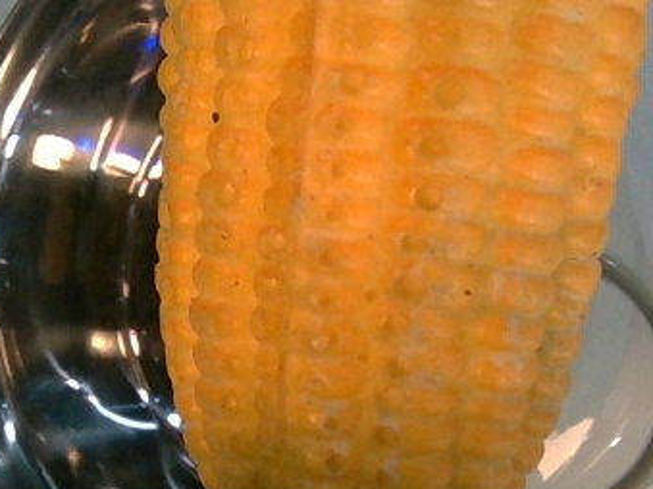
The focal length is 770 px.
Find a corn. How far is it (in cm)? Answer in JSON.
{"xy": [405, 33], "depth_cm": 6.4}
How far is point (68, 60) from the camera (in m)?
0.307
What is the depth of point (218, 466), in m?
0.074
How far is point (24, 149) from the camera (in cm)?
31.3
